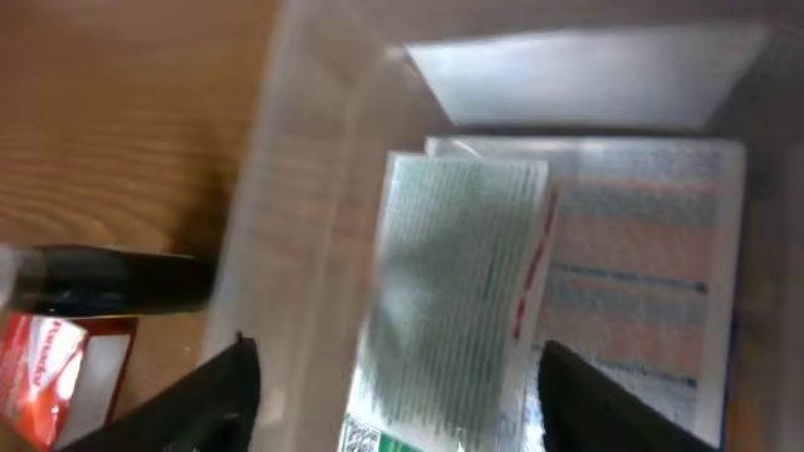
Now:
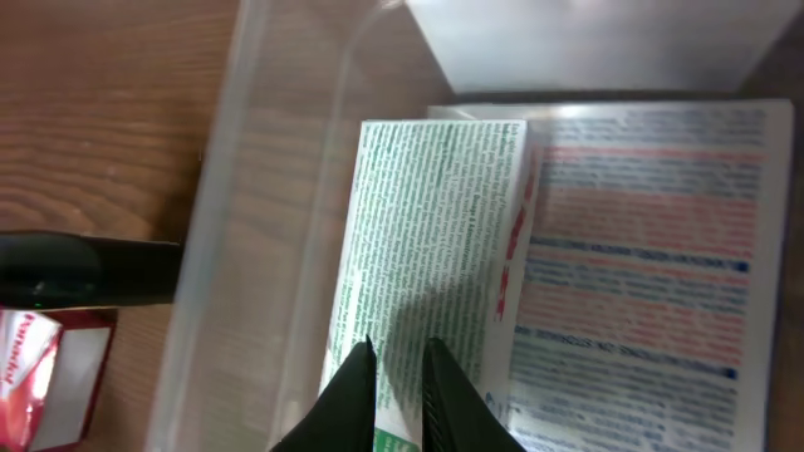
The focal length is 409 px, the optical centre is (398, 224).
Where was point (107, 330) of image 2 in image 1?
[127, 337]
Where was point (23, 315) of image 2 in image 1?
[51, 322]
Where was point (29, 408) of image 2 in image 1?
[55, 409]
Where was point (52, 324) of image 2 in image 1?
[78, 331]
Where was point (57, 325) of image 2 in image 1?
[83, 332]
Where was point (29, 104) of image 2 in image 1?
[54, 123]
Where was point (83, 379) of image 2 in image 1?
[105, 383]
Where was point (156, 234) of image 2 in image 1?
[174, 246]
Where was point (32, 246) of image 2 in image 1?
[70, 261]
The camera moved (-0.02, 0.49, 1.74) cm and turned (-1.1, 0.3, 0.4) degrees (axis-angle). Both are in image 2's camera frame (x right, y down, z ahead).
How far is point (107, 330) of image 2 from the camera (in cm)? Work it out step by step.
Same point in image 1: (127, 337)
Lens distortion: small
Without the rotation = (127, 337) rotated by (1.1, -0.3, -0.4) degrees = (126, 331)
Disparity in x = 126 - 107 = 19 px
Pixels from centre = 126 - 398 = -272 px
Depth = (focal length * move right - pixels from centre * move ahead) / disparity = (409 * (-0.02) - (-272) * 1.74) / 19 = (-8.18 - (-473.28)) / 19 = 465.1 / 19 = 24.5 cm
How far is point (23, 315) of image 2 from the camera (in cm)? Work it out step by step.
Same point in image 1: (51, 322)
Lens distortion: small
Without the rotation = (51, 322) rotated by (1.1, -0.3, -0.4) degrees = (50, 317)
Disparity in x = 50 - 23 = 27 px
Pixels from centre = 50 - 398 = -348 px
Depth = (focal length * move right - pixels from centre * move ahead) / disparity = (409 * (-0.02) - (-348) * 1.74) / 27 = (-8.18 - (-605.52)) / 27 = 597.34 / 27 = 22.1 cm
